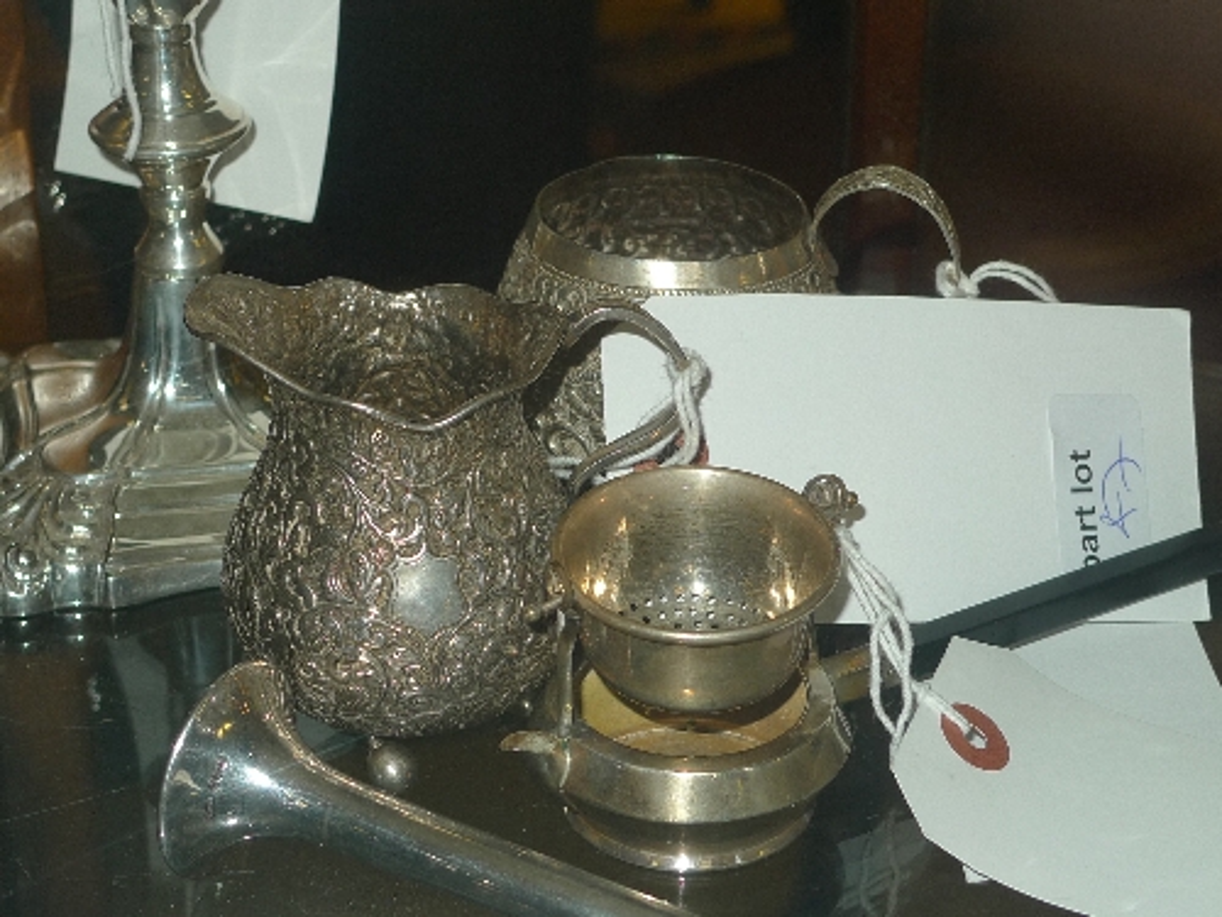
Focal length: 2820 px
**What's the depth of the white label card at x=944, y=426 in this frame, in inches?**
23.7 inches

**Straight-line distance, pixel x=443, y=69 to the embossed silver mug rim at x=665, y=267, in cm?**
15.4 centimetres

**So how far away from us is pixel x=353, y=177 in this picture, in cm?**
71.8 centimetres

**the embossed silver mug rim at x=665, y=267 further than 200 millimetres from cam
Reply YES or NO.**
YES

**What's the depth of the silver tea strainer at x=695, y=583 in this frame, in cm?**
56.7 centimetres

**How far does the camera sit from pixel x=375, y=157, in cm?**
71.9 centimetres

